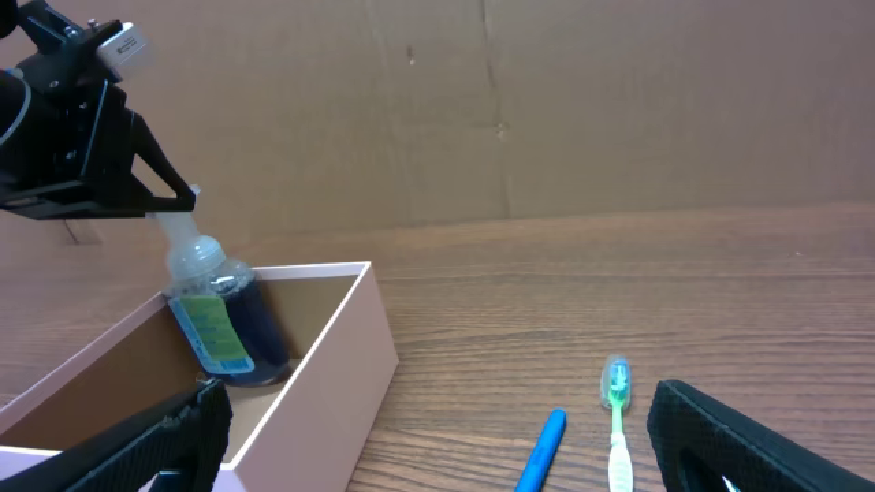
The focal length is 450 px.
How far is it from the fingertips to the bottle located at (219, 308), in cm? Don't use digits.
thirty-one centimetres
